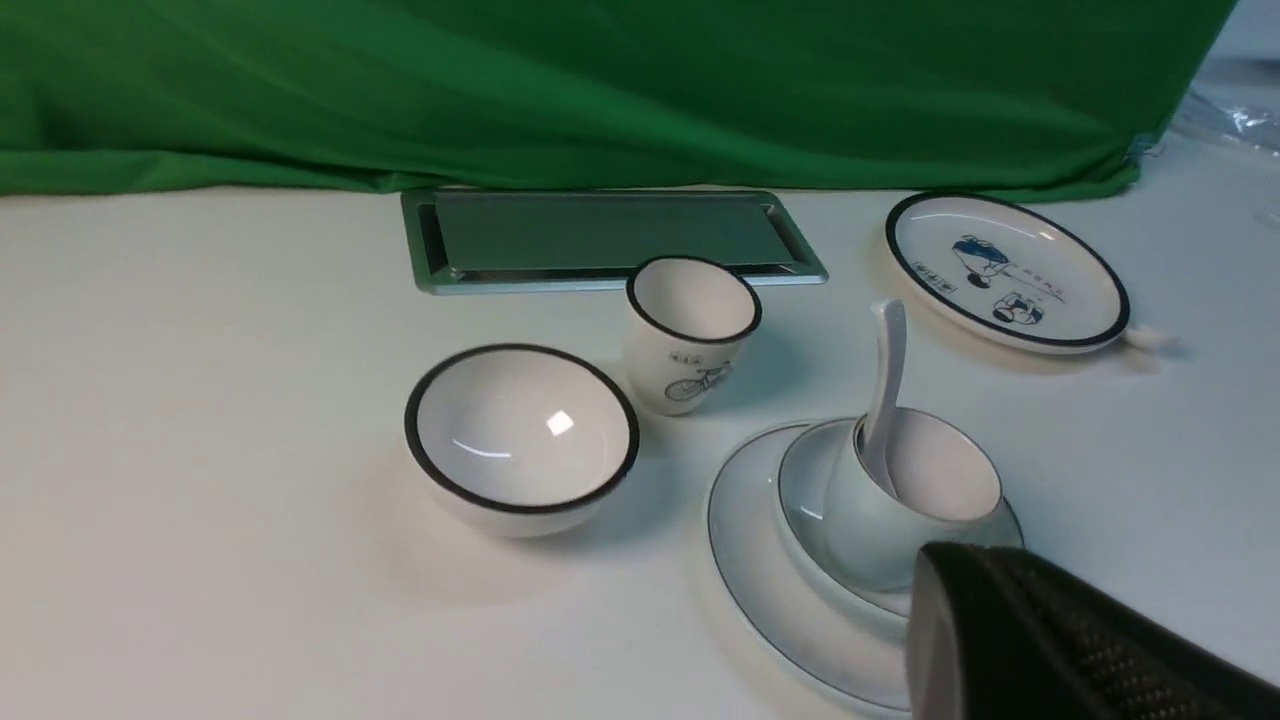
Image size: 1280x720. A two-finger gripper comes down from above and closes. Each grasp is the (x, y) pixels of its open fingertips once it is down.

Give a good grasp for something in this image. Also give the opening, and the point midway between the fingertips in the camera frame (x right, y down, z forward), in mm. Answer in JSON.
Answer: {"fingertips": [[609, 314], [759, 357]], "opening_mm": 90, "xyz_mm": [24, -20, 519]}

